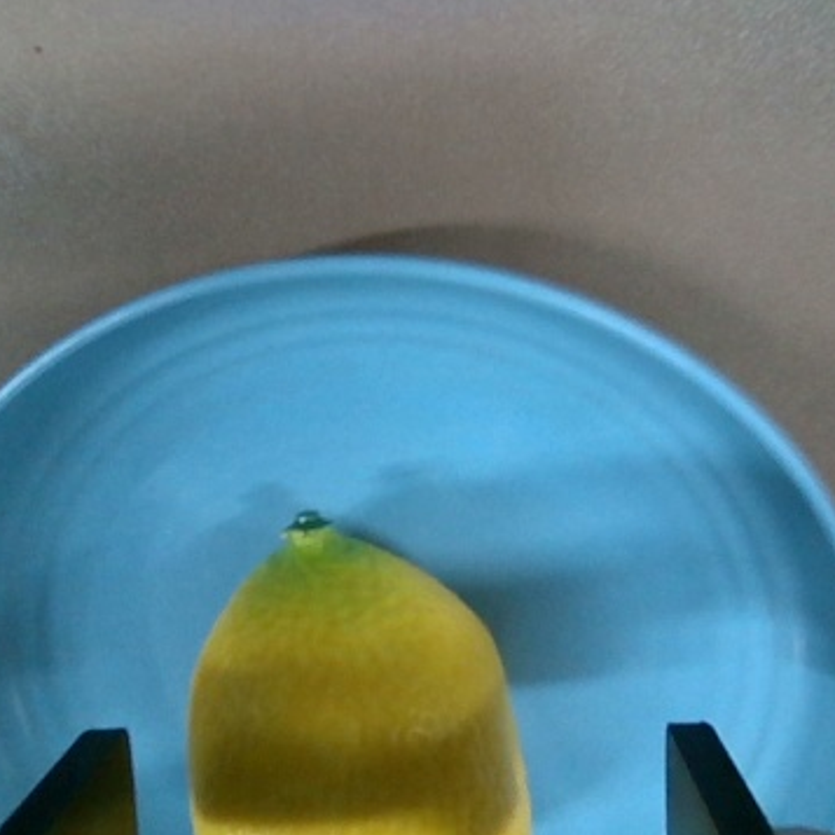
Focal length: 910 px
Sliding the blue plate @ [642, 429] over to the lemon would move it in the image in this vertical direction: down.
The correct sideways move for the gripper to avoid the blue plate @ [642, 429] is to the left.
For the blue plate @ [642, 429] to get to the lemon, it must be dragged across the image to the left.
